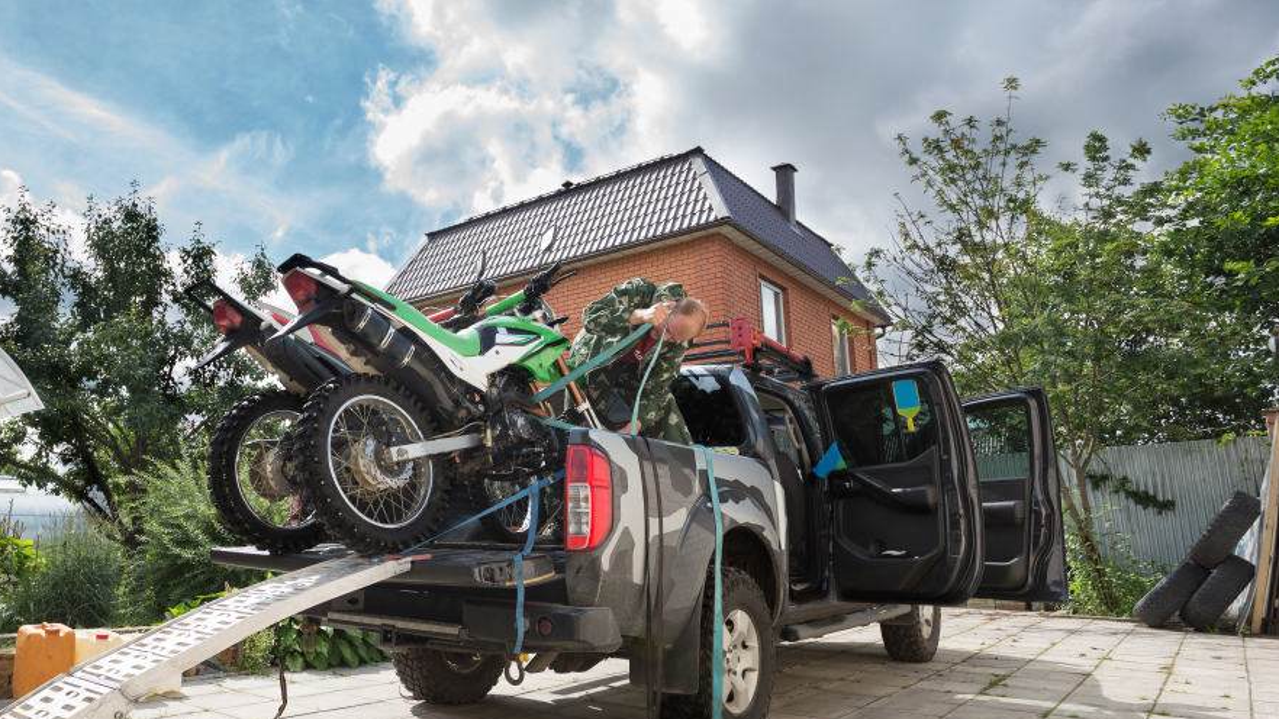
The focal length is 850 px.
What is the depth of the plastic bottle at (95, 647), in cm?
530.5
